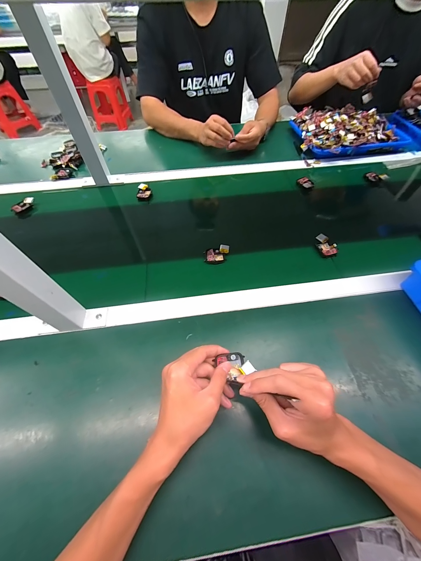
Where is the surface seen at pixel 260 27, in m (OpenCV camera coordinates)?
(0.165, -0.834, 0.720)

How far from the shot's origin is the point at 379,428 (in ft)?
1.04

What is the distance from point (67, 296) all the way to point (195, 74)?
2.859 feet

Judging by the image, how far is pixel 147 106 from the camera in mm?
738

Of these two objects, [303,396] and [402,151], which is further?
[402,151]

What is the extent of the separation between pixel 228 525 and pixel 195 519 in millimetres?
40

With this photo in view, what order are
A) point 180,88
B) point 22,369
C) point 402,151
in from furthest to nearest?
point 180,88 → point 402,151 → point 22,369

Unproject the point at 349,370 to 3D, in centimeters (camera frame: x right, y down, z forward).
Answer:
(22.8, 14.9, 35.9)

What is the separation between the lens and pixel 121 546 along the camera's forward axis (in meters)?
0.23

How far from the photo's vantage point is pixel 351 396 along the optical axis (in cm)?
33.9

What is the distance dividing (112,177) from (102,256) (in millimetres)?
302

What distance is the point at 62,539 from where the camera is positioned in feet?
0.83

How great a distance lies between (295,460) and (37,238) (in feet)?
2.60

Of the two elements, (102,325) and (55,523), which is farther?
(102,325)

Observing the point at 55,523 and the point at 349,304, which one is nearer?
the point at 55,523

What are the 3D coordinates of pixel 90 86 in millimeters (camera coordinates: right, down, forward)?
(-1117, -1805, 2032)

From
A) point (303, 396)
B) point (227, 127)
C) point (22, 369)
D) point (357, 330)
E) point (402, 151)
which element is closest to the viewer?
point (303, 396)

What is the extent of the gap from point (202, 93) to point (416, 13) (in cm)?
74.1

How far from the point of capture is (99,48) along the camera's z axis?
1827mm

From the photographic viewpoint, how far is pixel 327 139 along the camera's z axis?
0.69 meters

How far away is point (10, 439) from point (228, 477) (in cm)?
31.0

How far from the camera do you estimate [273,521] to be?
0.882ft

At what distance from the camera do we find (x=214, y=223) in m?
1.32
